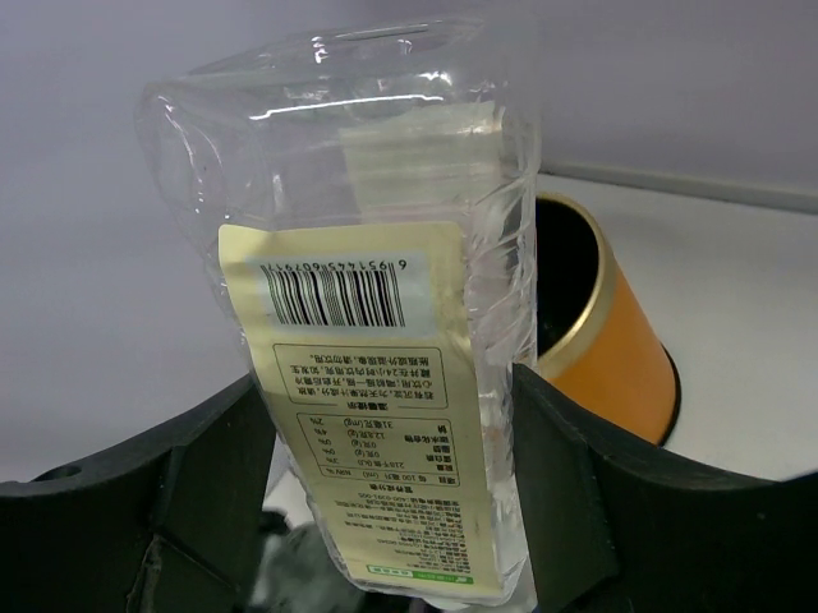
<question>From this photo, how wide is the label at (355, 331)? Give it in millimetres.</question>
<answer>51 millimetres</answer>
